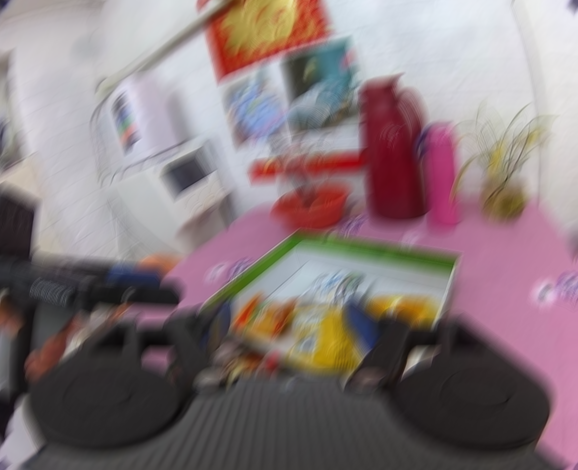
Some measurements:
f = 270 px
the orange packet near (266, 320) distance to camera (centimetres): 36.6
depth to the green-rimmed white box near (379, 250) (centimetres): 37.0
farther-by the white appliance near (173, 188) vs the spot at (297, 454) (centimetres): 71.2
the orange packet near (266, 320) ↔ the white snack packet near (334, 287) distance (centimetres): 10.6
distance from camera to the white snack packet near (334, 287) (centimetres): 36.4
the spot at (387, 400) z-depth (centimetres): 4.5
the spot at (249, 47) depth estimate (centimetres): 60.7
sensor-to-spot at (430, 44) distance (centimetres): 42.0
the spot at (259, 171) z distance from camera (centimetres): 81.6
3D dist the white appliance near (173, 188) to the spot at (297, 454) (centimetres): 81.4
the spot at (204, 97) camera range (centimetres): 76.9
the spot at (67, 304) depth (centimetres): 11.5
